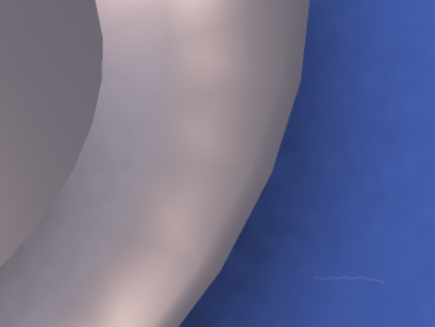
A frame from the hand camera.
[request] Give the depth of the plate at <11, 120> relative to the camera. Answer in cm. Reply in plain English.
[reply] Approximately 17.1 cm.
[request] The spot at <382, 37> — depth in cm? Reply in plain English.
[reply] The depth is 16.6 cm.
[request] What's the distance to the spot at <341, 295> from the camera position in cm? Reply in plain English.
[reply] Estimated at 14.6 cm.
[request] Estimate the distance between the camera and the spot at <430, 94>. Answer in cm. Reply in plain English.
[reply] 15.8 cm.
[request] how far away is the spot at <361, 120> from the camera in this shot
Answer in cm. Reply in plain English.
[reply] Estimated at 15.9 cm.
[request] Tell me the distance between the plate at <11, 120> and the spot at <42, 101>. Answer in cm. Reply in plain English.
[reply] About 0.6 cm, straight-line.
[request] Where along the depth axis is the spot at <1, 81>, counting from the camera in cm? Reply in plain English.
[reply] Roughly 17.6 cm from the viewpoint.
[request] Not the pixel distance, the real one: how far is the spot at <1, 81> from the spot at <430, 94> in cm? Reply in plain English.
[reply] Close to 6.9 cm.
